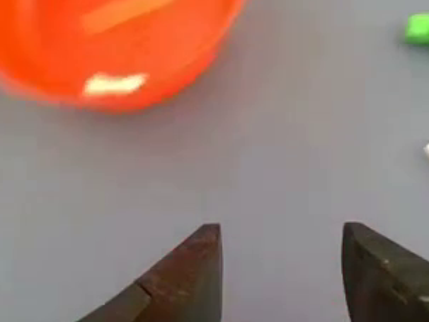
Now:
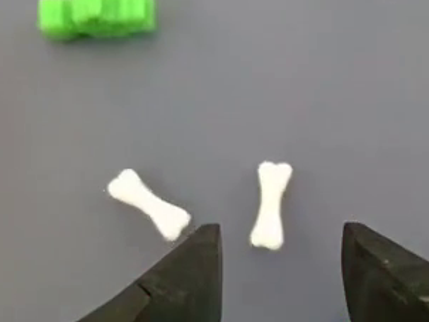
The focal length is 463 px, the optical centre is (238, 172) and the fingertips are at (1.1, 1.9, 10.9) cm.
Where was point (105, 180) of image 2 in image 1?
[426, 141]
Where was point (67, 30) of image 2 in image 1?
out of view
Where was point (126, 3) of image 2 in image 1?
out of view
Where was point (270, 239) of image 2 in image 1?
out of view
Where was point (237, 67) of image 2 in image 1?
out of view
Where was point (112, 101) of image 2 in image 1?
out of view
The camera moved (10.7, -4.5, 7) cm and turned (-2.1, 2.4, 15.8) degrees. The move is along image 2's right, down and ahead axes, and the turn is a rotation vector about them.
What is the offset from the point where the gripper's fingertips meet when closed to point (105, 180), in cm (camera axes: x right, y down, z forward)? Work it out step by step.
Same point in image 1: (426, 141)
Lens distortion: small
Corrected for the turn = (426, 141) rotated by (2.1, -2.4, -15.8) degrees = (387, 78)
Parallax in x = 387 - 105 = 282 px
Pixels from centre = 387 - 238 = 149 px
Depth = (focal length * move right - pixels from centre * move ahead) / parallax = (463 * 10.7 - 149 * 7) / 282 = (4954.1 - 1043) / 282 = 3911.1 / 282 = 13.9 cm
Right of the camera = (x - centre x) * depth / focal length = (105 - 238) * 13.9 / 463 = -4.0 cm
Down from the camera = (y - centre y) * depth / focal length = (180 - 172) * 13.9 / 463 = 0.2 cm
Offset = (right, down, depth) - fingertips = (-4.0, 0.2, 13.9) - (1.1, 1.9, 10.9) = (-5.1, -1.7, 3.0) cm
Between the fingers? no
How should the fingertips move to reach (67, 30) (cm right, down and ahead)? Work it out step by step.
Same point in image 1: out of view, so can't triangulate
Depth ~ 13.5 cm
Right of the camera = (x - centre x) * depth / focal length = (67 - 238) * 13.5 / 463 = -5.0 cm
Down from the camera = (y - centre y) * depth / focal length = (30 - 172) * 13.5 / 463 = -4.1 cm
Offset = (right, down, depth) - fingertips = (-5.0, -4.1, 13.5) - (1.1, 1.9, 10.9) = (-6.1, -6.0, 2.6) cm
Between the fingers? no
